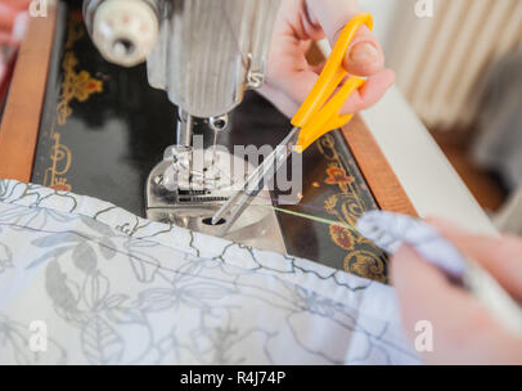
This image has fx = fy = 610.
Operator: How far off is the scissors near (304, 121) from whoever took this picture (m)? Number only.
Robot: 0.368
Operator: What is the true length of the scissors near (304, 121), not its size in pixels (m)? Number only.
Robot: 0.160
